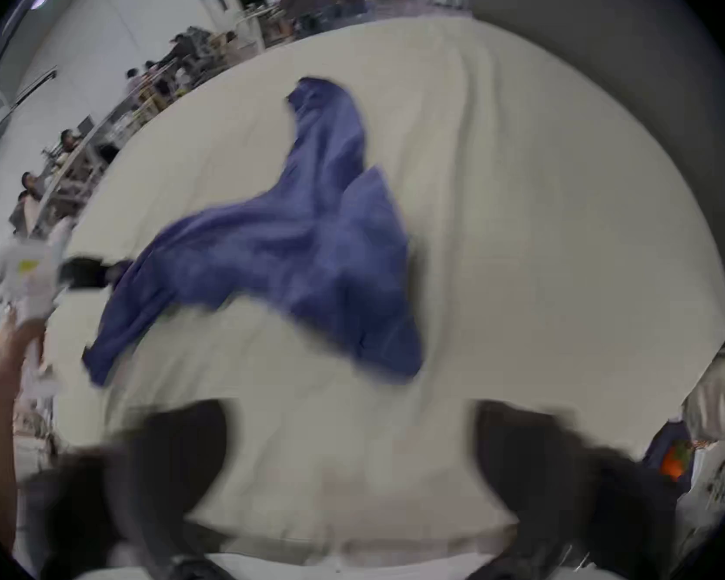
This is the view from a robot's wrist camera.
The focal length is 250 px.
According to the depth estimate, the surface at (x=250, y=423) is 18cm from the camera.
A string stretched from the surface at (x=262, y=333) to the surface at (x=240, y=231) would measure 11cm.
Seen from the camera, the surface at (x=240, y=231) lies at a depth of 24cm.
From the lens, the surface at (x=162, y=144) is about 50cm away.
